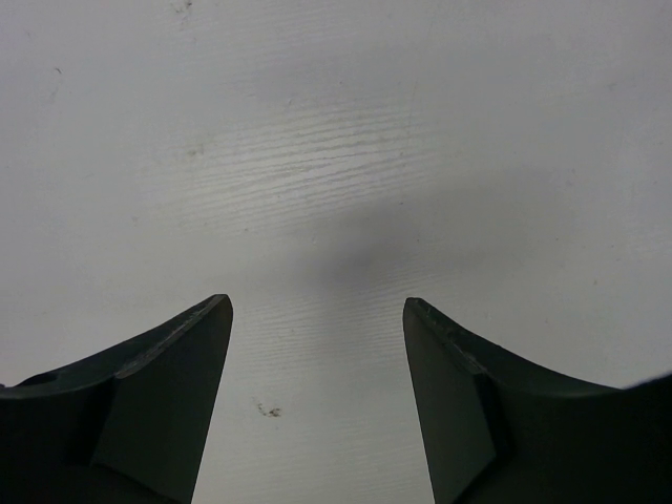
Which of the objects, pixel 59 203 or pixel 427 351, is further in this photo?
pixel 59 203

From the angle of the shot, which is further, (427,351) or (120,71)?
(120,71)

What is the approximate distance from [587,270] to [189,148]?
10.64 inches

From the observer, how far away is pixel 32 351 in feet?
0.963

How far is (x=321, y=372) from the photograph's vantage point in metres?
0.284

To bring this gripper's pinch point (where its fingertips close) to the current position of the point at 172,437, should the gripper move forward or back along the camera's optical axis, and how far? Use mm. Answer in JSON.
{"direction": "back", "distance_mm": 52}

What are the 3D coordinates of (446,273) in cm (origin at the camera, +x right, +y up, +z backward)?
(7.5, -1.0, -26.9)

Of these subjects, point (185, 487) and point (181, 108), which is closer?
point (185, 487)

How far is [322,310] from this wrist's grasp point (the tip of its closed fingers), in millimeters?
129

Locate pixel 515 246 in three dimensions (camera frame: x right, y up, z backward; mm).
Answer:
(118, 8, -264)

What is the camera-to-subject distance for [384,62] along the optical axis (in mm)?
252

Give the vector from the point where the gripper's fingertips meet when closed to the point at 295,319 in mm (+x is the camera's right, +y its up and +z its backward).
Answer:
(-19, -25, -130)

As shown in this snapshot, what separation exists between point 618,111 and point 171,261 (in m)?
0.301

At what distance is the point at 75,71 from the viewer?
262mm

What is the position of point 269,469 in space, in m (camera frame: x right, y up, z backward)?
(-0.046, -0.155, -0.298)

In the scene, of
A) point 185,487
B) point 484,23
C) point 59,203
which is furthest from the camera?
point 59,203

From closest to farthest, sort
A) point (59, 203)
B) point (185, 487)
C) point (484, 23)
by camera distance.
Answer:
point (185, 487), point (484, 23), point (59, 203)

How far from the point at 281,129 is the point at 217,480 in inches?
10.06

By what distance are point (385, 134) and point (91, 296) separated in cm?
22.9

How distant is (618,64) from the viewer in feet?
0.802

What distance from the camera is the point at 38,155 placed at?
0.891 feet

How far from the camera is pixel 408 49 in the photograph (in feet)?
0.819

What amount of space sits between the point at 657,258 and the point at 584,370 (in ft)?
0.281

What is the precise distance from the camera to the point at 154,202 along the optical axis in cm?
27.2

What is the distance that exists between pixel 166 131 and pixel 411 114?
0.516 feet

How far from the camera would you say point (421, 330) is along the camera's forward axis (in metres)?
0.122

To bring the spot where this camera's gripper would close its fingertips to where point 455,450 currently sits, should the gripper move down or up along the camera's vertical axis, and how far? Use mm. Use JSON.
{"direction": "down", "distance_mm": 25}
